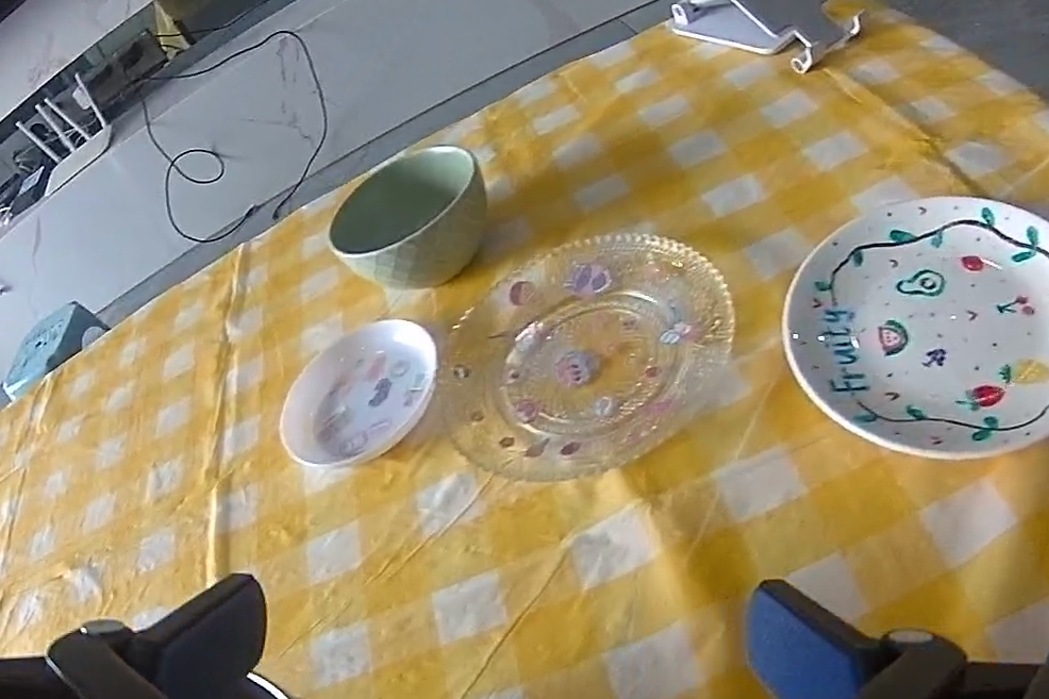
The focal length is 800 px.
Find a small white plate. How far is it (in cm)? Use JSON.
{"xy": [360, 394], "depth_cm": 43.3}
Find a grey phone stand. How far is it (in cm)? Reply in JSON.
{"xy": [767, 11], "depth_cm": 46.0}
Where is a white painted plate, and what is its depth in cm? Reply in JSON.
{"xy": [948, 330], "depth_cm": 29.7}
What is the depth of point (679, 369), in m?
0.349
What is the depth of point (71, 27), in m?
1.474
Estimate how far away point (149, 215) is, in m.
1.571
